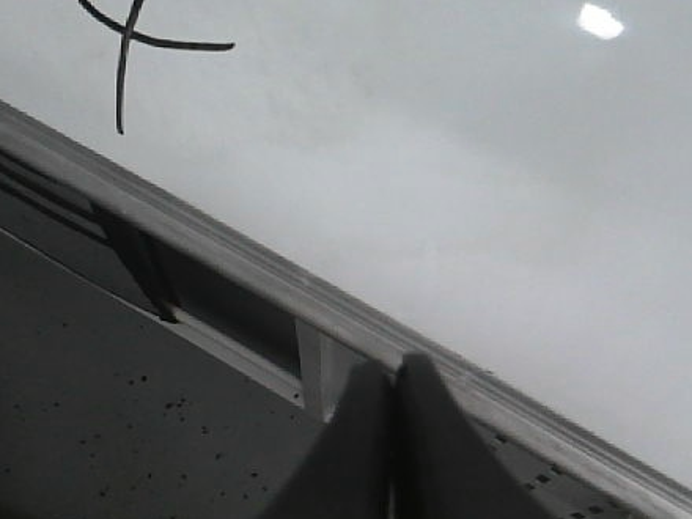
Estimate how far from the lens the surface at (x=678, y=73) is.
A: 9.6 cm
B: 22.9 cm
C: 35.4 cm
D: 14.8 cm
-> B
Estimate how far from the lens the surface at (x=158, y=145) is.
A: 62.8 cm
B: 125.6 cm
C: 31.4 cm
D: 15.7 cm
-> C
Estimate how far from the lens the surface at (x=153, y=403) is.
A: 112.4 cm
B: 234.7 cm
-> A
